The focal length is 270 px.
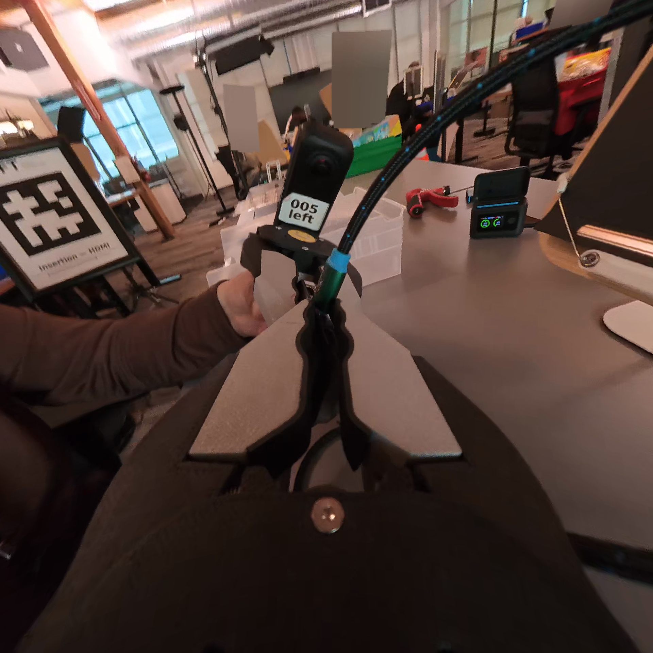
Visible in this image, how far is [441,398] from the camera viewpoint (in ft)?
0.259

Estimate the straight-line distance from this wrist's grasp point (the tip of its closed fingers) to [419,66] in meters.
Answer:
4.428

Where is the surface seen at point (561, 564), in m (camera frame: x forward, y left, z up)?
(0.047, -0.041, -0.041)

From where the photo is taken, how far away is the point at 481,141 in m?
4.709

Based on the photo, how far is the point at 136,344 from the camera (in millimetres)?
345

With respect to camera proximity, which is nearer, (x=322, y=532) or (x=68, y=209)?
(x=322, y=532)

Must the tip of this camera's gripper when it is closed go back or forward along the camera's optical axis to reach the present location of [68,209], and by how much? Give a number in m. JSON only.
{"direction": "forward", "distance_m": 0.491}

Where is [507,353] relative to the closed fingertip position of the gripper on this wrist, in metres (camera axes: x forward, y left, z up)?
(0.116, -0.178, -0.040)

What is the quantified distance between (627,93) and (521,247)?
0.228m

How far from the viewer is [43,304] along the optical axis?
5.425 ft

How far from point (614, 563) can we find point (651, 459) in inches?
2.98

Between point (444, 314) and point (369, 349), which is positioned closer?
point (369, 349)

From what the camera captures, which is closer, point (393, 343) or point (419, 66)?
point (393, 343)

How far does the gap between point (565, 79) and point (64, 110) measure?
3379 millimetres

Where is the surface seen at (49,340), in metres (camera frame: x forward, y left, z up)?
(0.347, 0.351, -0.017)

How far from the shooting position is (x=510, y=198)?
43.5 centimetres

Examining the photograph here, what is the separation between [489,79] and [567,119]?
8.796 ft

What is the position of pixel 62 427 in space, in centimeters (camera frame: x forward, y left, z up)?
(44.5, 42.9, -16.4)

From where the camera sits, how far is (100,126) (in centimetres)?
398.5

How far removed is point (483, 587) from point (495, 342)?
0.284m

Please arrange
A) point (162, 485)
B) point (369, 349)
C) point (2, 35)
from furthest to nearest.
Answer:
point (2, 35), point (369, 349), point (162, 485)

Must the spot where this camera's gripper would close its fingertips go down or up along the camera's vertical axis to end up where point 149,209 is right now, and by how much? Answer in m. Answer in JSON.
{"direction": "up", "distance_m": 1.887}

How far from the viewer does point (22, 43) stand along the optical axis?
382.7 centimetres

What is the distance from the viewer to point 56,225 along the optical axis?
0.636 m

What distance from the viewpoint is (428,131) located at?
96 millimetres

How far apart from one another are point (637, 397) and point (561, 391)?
0.151 feet

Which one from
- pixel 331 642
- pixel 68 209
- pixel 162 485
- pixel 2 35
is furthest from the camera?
pixel 2 35
